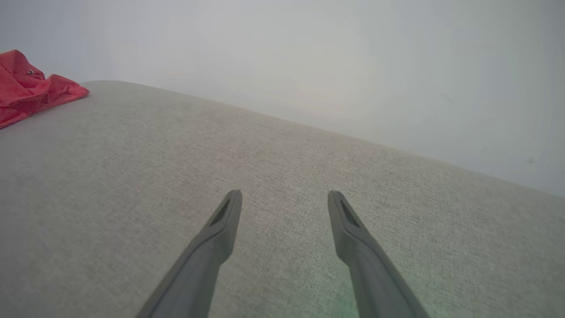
(1) How much distance separates the camera from the pale wall @ column 309, row 66 in centimeters? Round it.
Solution: 38 centimeters
(2) Along the viewing direction, how far away is the spot at column 358, row 54 in centimeters? Round it.
Solution: 34 centimeters
(3) What's the camera's distance to the spot at column 218, row 137 in centimeters? Round it.
Solution: 24 centimeters
(4) Check: the spot at column 265, row 116 nearer than 10 centimeters to camera?
Solution: no
(5) which one is more distant the spot at column 481, row 261 or the spot at column 154, row 43
Solution: the spot at column 154, row 43
(6) What's the distance from my viewpoint to the spot at column 398, row 102 in centimeters? Round it.
Solution: 35 centimeters
